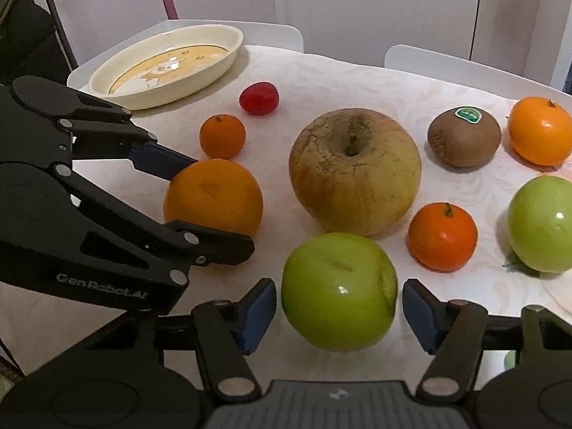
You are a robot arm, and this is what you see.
With the camera unmoved, the horizontal direction the bowl located at x=170, y=65 must move in to be centred is right.
toward the sticker, the camera-relative depth direction for the bowl located at x=170, y=65: closer
direction to move the green apple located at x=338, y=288 to reach the bowl located at x=170, y=65, left or right: left
The side of the image the green apple must move toward to reach the sticker is the right.
Pushing the green apple to the sticker moves it, in depth from the camera, farther
In this photo, the way the small red fruit located at x=261, y=99 must go, left or right, to reach the sticker is right.
